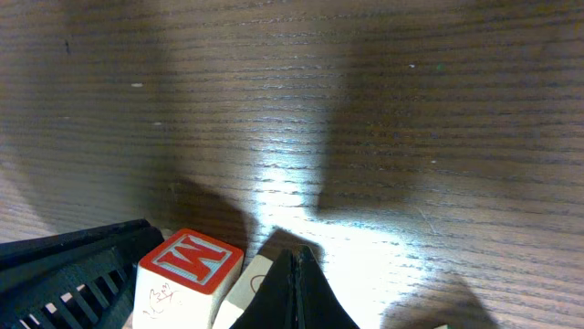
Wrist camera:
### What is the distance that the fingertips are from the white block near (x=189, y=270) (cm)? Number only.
3.8

